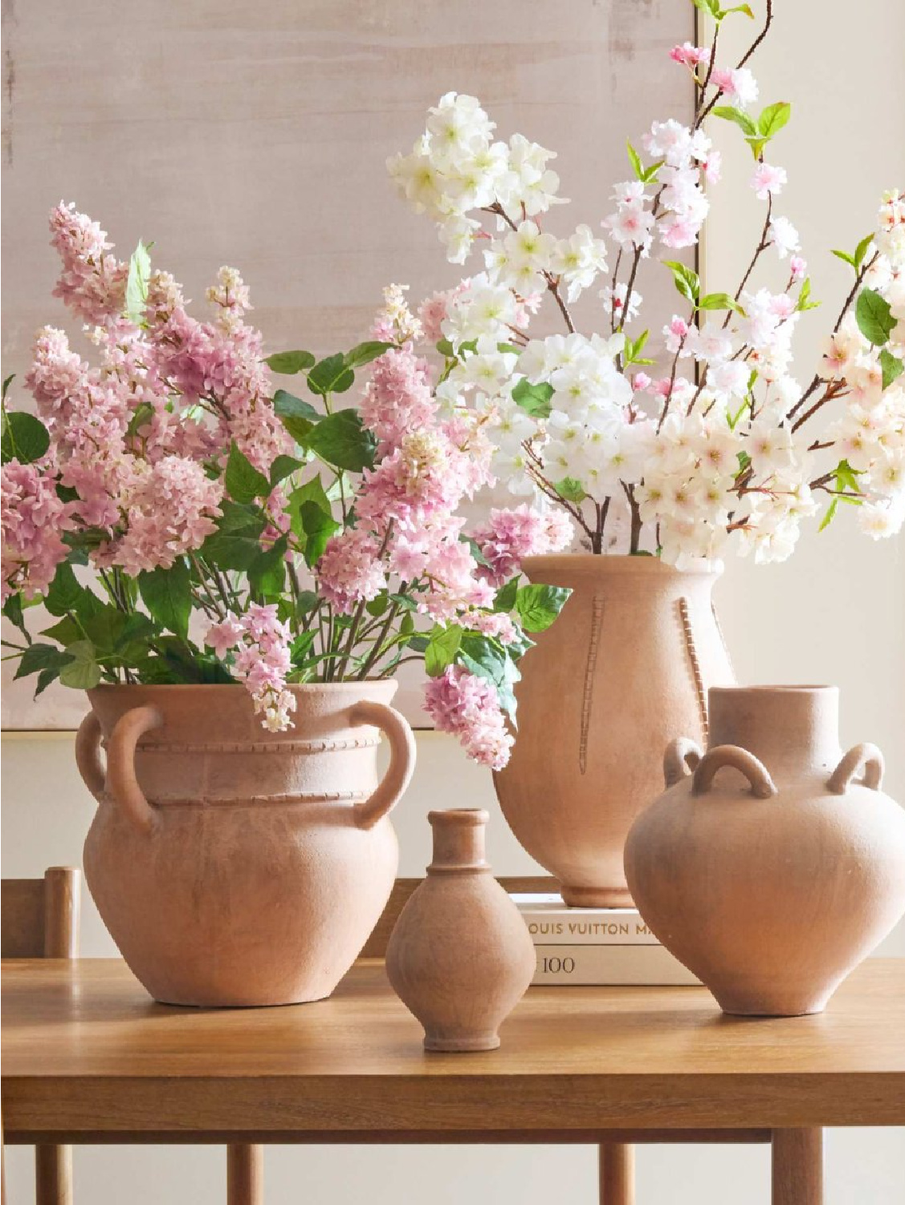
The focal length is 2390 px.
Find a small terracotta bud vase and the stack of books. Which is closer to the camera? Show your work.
Small terracotta bud vase: pixel (459, 944), depth ≈ 176.1 cm
Stack of books: pixel (596, 945), depth ≈ 208.2 cm
Comparison: 176.1 < 208.2
Answer: small terracotta bud vase
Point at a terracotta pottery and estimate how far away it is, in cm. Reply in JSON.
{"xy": [605, 710], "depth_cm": 210.5}
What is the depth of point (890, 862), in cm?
187.4
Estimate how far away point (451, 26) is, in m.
2.849
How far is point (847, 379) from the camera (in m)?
2.019
